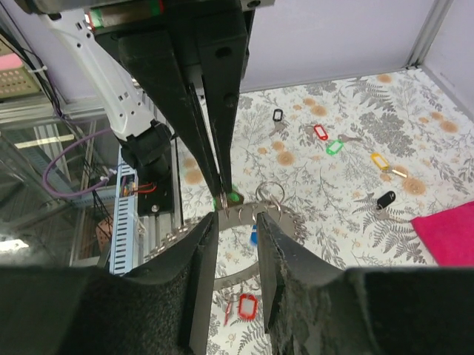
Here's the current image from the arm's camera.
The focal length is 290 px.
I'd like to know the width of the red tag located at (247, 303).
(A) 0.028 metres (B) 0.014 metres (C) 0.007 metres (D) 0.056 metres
A

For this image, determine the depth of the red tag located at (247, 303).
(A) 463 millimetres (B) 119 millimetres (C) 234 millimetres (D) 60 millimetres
A

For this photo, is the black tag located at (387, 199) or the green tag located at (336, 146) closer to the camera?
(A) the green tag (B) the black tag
B

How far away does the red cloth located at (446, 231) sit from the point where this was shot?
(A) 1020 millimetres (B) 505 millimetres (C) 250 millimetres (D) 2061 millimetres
B

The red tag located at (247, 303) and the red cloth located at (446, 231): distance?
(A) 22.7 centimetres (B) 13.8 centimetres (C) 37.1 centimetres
C

